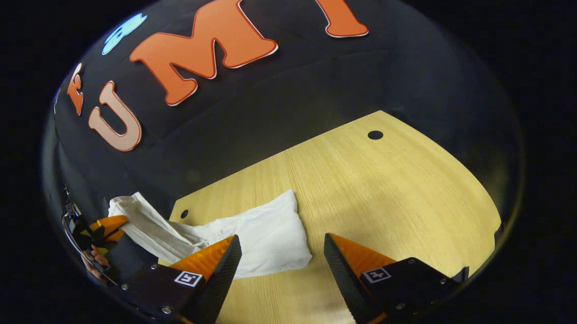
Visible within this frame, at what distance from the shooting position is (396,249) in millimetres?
211

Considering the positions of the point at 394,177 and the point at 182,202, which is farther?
the point at 182,202

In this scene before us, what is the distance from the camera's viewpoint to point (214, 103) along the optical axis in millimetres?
414

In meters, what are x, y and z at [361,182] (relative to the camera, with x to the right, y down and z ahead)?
(0.181, 0.055, 0.370)

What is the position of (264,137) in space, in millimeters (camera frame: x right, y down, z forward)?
(-83, -96, 553)

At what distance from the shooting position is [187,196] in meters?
0.681

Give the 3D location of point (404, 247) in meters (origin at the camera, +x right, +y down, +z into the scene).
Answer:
(0.222, 0.177, 0.205)

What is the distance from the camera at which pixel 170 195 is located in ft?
2.122

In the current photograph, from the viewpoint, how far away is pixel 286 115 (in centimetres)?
50.7

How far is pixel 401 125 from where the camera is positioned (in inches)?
17.63

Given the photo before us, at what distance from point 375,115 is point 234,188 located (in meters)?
0.626

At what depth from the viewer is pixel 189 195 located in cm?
67.7

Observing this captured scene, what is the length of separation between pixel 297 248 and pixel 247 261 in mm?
125

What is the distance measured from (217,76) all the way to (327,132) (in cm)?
43.4

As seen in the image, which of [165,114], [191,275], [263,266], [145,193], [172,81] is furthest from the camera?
[145,193]

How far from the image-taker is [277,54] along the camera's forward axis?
1.147 ft

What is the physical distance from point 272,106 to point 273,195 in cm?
30.7

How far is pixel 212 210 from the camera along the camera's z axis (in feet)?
1.743

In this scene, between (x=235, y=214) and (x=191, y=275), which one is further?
(x=235, y=214)

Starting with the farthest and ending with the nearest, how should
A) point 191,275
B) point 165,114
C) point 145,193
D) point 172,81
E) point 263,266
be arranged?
point 145,193, point 165,114, point 172,81, point 263,266, point 191,275

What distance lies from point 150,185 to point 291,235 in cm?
71.2

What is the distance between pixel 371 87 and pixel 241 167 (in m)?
0.610

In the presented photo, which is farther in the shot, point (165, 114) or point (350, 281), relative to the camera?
point (165, 114)
